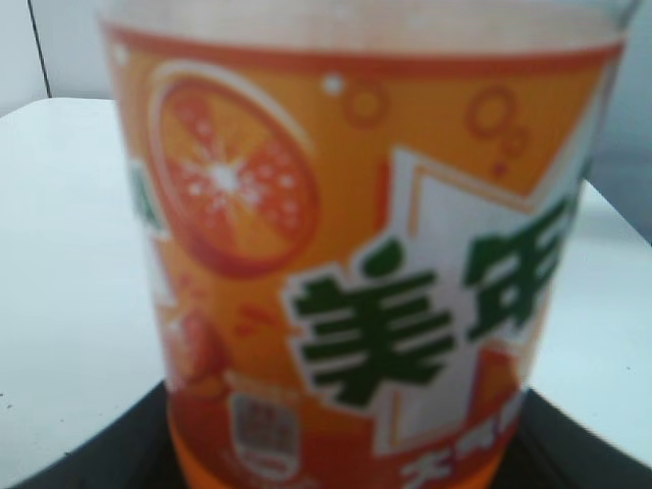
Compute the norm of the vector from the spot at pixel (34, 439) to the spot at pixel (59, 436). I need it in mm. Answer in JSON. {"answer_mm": 9}
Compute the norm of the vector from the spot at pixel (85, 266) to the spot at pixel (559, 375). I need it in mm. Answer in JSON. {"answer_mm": 249}
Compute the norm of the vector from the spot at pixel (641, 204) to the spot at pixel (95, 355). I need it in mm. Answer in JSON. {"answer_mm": 565}
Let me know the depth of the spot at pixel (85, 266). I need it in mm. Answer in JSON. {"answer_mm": 283}
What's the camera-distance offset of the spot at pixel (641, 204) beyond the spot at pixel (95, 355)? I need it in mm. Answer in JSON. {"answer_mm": 335}
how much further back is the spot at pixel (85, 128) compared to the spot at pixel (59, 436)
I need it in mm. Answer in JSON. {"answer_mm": 312}
